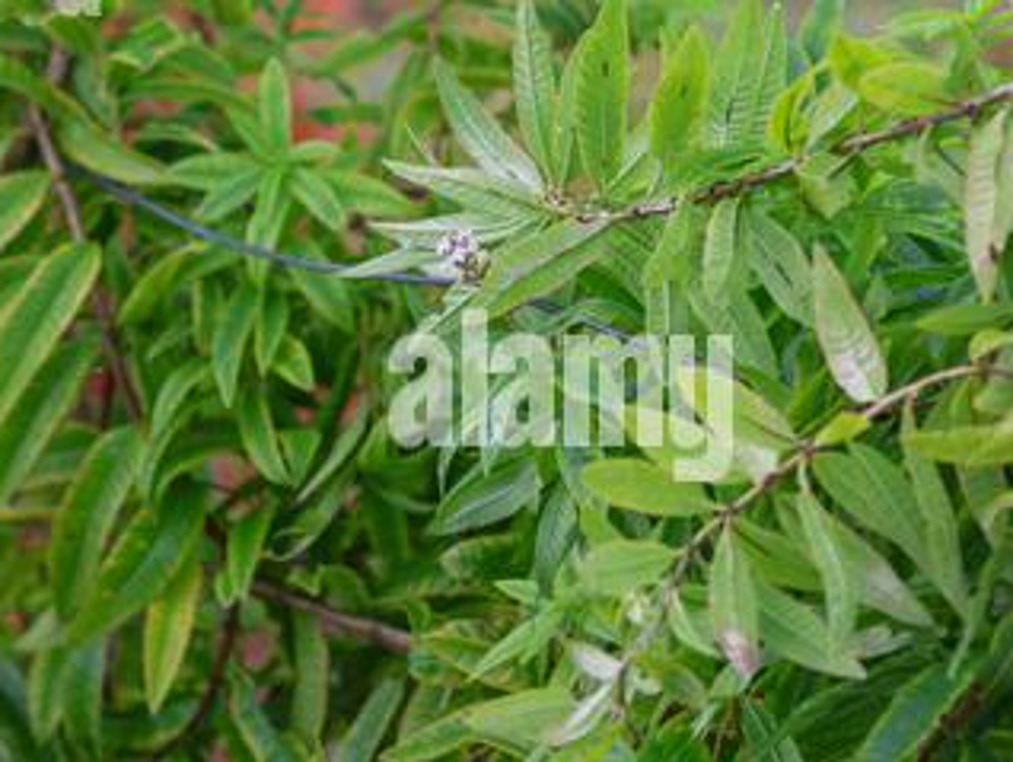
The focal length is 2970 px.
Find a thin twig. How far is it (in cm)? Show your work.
Position in the image: (762, 492)
Endpoints: (619, 674), (973, 365)
Apparent size = sqrt((973 - 619)^2 + (674 - 365)^2) = 470 px
True size: about 17.0 cm
Depth = focal length * true size / apparent size = 2970 * 17.0 / 470 = 107.4 cm
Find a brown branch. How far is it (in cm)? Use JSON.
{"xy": [871, 141], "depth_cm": 110.0}
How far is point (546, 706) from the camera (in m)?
1.093
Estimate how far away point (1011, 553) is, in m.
1.075
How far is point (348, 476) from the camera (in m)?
1.494
